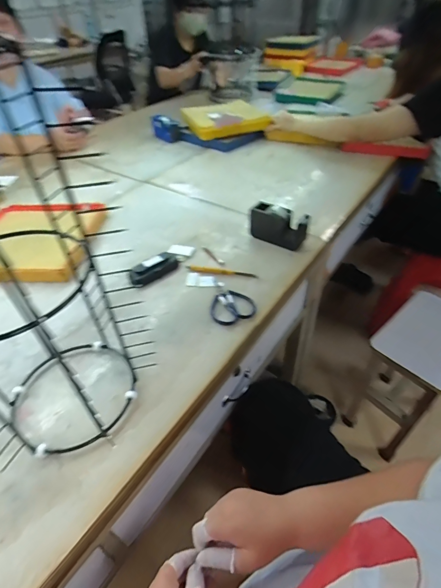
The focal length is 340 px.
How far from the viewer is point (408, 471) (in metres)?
0.413

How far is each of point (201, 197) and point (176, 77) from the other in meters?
1.159

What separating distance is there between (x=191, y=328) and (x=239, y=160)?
70.4 cm

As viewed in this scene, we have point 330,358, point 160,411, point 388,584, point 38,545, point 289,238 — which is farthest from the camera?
point 330,358

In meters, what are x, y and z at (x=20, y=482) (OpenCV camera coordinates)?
(-0.252, 0.237, 0.433)

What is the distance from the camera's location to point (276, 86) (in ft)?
5.280

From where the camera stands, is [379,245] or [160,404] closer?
[160,404]

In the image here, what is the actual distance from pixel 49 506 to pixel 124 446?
4.06 inches

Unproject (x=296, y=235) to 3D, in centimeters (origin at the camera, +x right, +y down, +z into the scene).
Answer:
(16.8, -12.8, 75.8)

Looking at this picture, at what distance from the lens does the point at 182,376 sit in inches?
21.52

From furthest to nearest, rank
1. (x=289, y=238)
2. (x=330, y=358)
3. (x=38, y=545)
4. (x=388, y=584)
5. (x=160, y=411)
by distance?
1. (x=330, y=358)
2. (x=289, y=238)
3. (x=160, y=411)
4. (x=38, y=545)
5. (x=388, y=584)

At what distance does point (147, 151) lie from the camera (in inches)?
45.52

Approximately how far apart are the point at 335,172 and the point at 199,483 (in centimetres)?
110.6

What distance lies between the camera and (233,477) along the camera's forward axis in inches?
42.27

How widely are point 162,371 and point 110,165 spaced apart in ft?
2.977

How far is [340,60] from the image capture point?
2170mm

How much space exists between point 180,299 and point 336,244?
74.5 centimetres

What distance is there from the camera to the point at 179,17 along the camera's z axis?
1759mm

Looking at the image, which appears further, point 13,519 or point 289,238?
point 289,238

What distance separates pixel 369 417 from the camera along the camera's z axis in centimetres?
121.4

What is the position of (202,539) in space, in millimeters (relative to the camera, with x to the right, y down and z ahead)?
(-20, 277, 388)

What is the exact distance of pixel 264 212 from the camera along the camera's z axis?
0.750 metres
